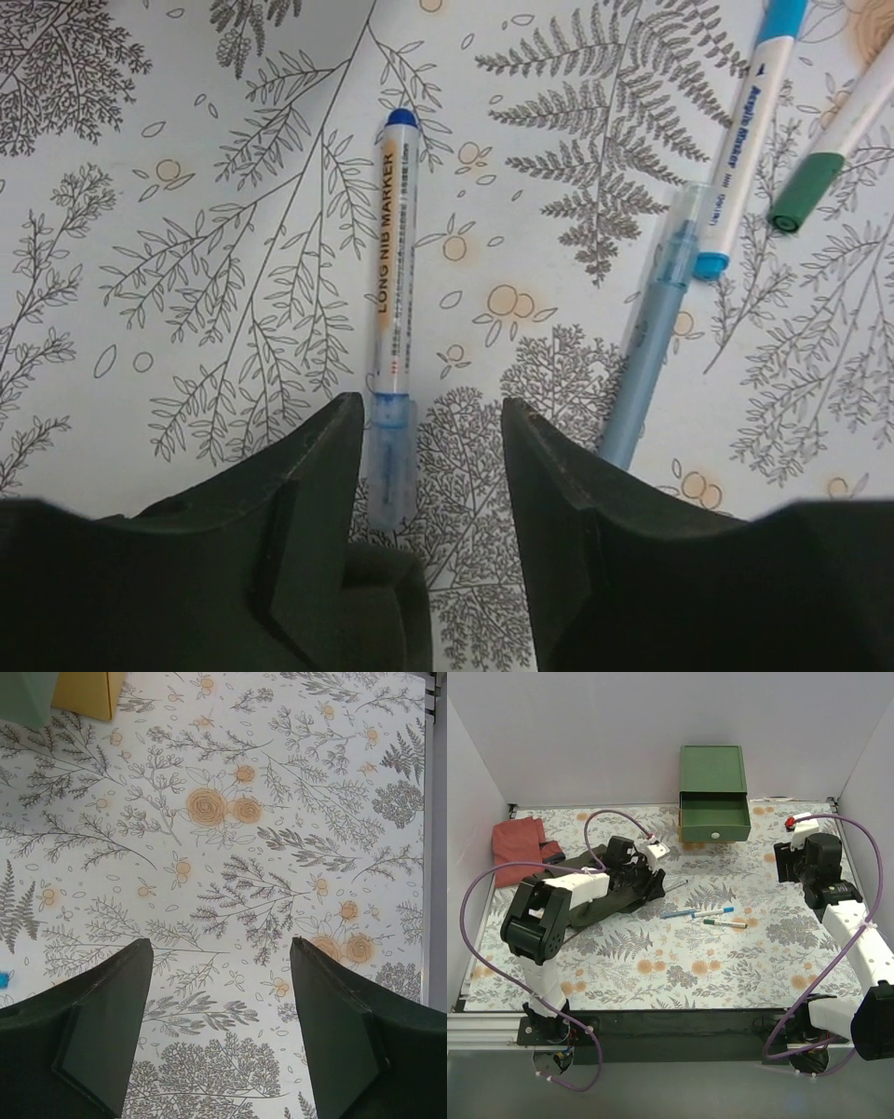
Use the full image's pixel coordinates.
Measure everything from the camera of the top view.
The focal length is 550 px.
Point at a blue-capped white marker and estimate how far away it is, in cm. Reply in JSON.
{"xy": [741, 142], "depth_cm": 19.5}
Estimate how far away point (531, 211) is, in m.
0.192
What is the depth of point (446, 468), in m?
0.184
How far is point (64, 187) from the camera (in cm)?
17.2
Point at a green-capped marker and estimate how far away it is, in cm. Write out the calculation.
Position in the image: (824, 147)
Edge pixels: (826, 127), (855, 145)
Size in pixels = sqrt((855 - 826)^2 + (145 - 127)^2) = 34 px
True size: about 1.3 cm
Depth = focal length * true size / size in pixels = 550 * 1.3 / 34 = 21.0 cm
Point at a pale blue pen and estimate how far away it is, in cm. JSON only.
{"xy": [654, 336], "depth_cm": 18.6}
